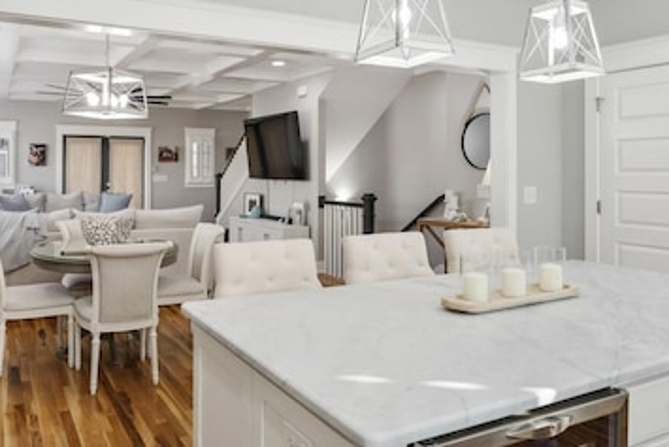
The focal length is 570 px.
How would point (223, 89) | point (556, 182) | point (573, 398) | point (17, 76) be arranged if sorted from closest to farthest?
point (573, 398) < point (556, 182) < point (17, 76) < point (223, 89)

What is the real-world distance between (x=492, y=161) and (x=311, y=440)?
359 cm

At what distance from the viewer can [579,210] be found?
465 cm

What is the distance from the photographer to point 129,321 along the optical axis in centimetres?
348

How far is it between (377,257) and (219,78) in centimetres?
493

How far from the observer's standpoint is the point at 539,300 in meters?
2.23

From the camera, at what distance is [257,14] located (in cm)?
314

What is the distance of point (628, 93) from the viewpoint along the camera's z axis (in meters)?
4.30

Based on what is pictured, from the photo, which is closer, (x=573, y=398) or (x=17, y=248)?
(x=573, y=398)

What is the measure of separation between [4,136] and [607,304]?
31.4 ft

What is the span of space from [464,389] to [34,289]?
3.48 meters

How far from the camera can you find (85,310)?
3.45m

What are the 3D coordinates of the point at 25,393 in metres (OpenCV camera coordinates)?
(-1.85, 1.02, 3.23)

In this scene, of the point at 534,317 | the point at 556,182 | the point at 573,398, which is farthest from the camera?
the point at 556,182

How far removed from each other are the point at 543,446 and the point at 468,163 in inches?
234

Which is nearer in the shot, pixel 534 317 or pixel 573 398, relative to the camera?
pixel 573 398

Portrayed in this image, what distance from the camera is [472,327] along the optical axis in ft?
6.14

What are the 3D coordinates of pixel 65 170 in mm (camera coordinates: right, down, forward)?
(-4892, -950, 9628)

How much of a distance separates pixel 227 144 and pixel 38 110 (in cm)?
363

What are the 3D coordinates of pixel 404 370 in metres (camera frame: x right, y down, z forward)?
(0.16, 0.35, 1.43)

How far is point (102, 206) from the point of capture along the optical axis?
8.62 meters

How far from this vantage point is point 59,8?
253 cm

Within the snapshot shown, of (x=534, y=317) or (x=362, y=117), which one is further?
(x=362, y=117)
